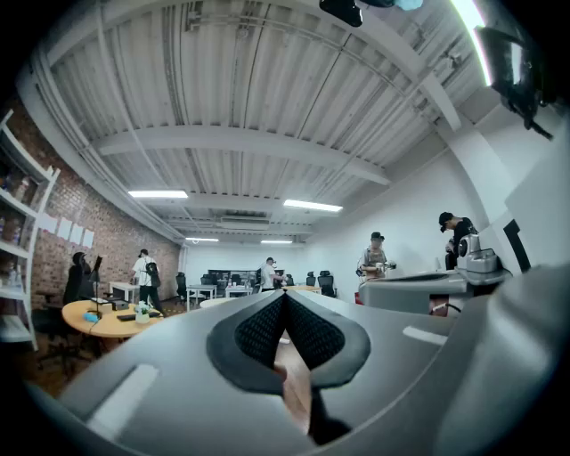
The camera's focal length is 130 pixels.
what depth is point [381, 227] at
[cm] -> ~261.0 cm
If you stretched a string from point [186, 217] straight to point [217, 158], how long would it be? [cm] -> ~293.4 cm
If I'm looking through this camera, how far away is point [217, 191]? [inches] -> ~114.6 in
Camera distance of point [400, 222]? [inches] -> ~85.5 in
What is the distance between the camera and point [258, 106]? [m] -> ~1.308 m
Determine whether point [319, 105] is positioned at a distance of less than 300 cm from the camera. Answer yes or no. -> Yes
